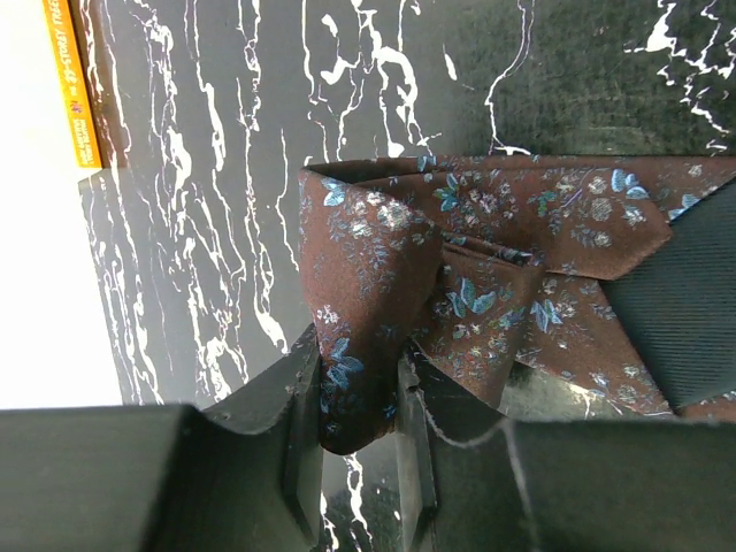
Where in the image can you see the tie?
[506,229]

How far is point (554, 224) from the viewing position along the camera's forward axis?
13.9cm

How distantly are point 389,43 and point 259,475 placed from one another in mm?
179

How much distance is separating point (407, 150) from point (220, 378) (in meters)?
0.237

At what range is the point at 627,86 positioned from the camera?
13.1 cm

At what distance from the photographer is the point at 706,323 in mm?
129

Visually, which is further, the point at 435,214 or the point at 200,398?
the point at 200,398

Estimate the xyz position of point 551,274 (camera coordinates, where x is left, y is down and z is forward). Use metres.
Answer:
(-0.060, -0.002, 0.147)

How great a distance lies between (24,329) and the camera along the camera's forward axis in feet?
1.600

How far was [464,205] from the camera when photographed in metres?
0.154

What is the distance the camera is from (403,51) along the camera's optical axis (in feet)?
0.587

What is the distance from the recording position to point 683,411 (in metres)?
0.136

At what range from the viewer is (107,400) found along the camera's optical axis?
546mm

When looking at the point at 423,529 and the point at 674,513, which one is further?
the point at 423,529

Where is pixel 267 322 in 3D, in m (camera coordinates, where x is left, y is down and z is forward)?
(0.064, 0.026, 0.280)

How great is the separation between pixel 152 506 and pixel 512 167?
143 mm

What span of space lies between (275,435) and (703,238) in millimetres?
129

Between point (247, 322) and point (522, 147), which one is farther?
point (247, 322)
